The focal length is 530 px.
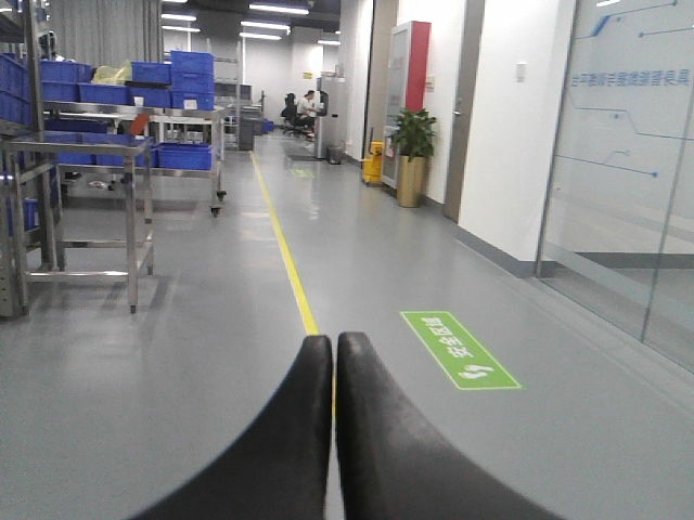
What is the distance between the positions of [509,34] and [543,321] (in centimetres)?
196.8

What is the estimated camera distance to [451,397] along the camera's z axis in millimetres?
1971

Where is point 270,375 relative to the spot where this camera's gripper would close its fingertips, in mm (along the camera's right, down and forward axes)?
(-250, 495, 1899)

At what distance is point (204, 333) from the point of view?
91.58 inches

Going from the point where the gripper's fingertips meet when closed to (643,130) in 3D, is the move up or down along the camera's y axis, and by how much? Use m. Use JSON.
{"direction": "up", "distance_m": 0.540}

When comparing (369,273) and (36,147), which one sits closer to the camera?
(36,147)

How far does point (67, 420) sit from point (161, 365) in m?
0.412

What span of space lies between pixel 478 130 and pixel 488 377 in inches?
92.48

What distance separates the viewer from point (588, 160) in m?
2.992

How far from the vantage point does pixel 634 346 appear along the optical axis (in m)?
2.560

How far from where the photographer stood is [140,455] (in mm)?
1535

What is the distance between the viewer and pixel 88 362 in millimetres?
2023

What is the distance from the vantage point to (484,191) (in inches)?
153.88

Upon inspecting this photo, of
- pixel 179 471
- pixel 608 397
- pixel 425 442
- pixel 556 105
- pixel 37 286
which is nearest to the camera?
pixel 425 442

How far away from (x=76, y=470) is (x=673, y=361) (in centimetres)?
240.7

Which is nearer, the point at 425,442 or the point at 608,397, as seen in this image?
the point at 425,442

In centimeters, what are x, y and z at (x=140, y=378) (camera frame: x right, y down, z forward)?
(-70.7, 51.3, 193.5)

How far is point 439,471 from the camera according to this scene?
67 mm

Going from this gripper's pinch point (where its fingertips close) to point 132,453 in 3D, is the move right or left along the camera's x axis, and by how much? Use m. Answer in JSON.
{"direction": "left", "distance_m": 0.585}

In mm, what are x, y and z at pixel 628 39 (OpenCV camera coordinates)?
(1459, -988, 2709)

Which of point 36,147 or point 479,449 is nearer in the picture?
point 479,449

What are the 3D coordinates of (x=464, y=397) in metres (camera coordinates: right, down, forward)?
(0.469, 0.592, 1.979)

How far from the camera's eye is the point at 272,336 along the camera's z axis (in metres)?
2.349

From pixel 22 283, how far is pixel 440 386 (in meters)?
1.838

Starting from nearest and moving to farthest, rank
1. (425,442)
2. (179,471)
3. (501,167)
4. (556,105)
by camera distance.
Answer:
(425,442), (179,471), (556,105), (501,167)

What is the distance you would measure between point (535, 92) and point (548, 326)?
1467 mm

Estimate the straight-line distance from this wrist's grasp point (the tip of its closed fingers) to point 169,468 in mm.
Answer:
1574
